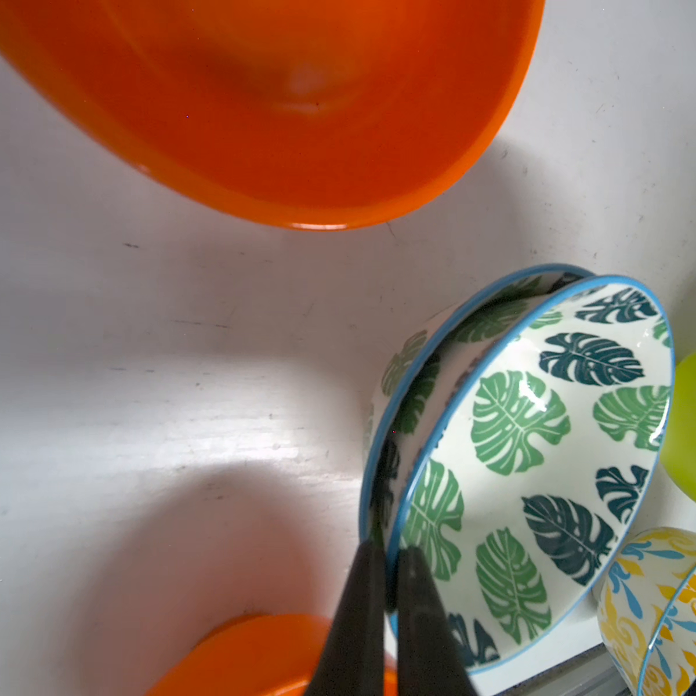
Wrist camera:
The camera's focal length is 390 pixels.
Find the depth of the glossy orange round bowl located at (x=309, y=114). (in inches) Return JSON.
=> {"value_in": 4.3}
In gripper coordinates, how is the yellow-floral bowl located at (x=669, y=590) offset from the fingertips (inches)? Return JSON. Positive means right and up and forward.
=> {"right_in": 6.4, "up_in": -5.5, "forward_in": 3.2}
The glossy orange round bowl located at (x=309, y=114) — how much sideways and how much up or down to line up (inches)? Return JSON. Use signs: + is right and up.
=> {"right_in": -0.9, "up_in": 3.6}
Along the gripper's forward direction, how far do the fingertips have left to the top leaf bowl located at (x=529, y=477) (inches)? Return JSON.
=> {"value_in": 2.5}
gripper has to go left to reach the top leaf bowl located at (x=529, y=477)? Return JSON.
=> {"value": false}
